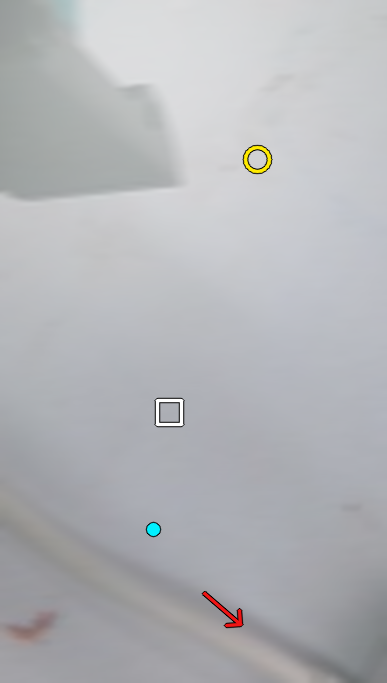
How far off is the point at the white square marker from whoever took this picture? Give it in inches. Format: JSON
{"answer_in": 7.9}
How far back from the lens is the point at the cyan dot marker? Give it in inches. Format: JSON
{"answer_in": 7.6}
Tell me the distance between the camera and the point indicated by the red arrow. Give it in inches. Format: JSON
{"answer_in": 7.6}
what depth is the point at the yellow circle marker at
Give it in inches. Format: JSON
{"answer_in": 8.9}
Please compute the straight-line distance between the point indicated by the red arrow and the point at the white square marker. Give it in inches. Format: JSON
{"answer_in": 2.4}
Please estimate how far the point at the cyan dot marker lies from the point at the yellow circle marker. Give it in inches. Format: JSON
{"answer_in": 4.5}
